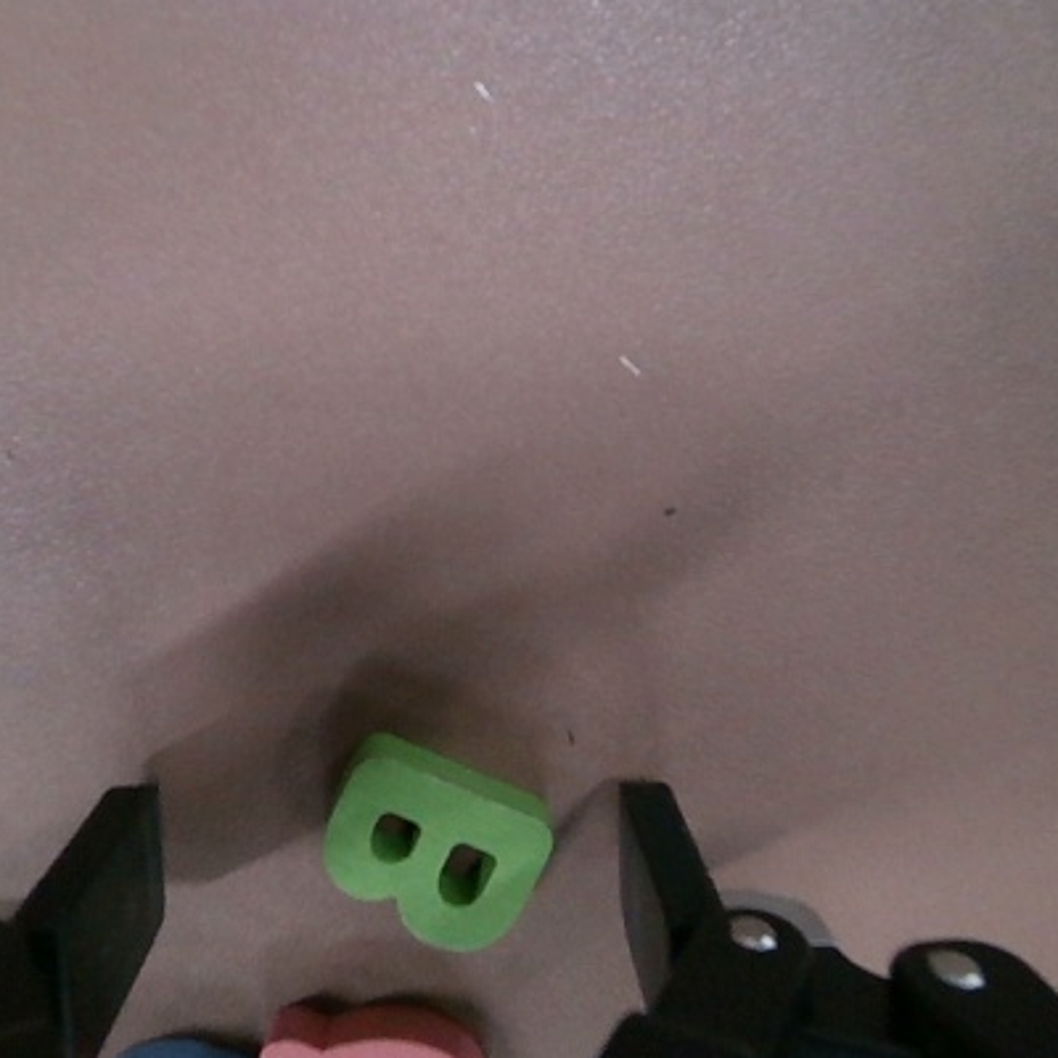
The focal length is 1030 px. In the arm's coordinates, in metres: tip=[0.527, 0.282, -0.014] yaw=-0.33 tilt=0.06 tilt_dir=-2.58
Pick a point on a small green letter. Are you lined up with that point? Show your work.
Small green letter: at (429, 834)
Going straight down, the gripper lands at: (388, 821)
Gap right in the picture: about 0.007 m
Gap up in the picture: about 0.007 m
Picture right, in the arm's axes = (cos(yaw), sin(yaw)) = (cos(-0.33), sin(-0.33)) = (0.946, -0.324)
Picture up, in the arm's axes = (-sin(yaw), cos(yaw)) = (0.324, 0.946)
Move = gap right * picture right + gap up * picture up = 0.007 * (0.946, -0.324) + 0.007 * (0.324, 0.946) = (0.009, 0.004) m
Target = tip + move = (0.527, 0.282) + (0.009, 0.004) = (0.536, 0.286) m
Distance to move = sqrt(0.009^2 + 0.004^2) = 0.010 m
Lined up (within 0.02 m)? 0.010 < 0.02, so yes
